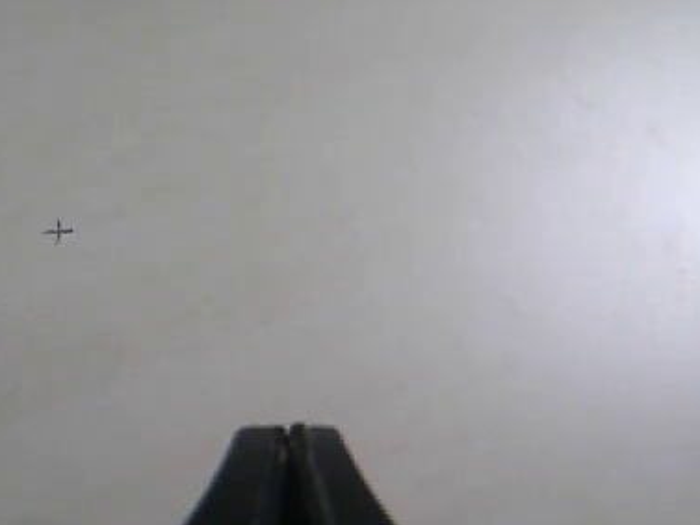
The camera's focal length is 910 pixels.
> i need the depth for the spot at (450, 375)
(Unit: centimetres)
Looks like 39.5 centimetres.
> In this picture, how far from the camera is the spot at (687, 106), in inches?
20.8 inches from the camera.
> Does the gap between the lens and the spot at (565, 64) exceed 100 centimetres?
no
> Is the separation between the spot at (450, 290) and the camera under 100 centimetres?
yes
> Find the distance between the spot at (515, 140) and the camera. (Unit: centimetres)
Estimated at 45.6 centimetres.
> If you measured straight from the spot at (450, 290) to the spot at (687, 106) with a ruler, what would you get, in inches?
approx 8.4 inches
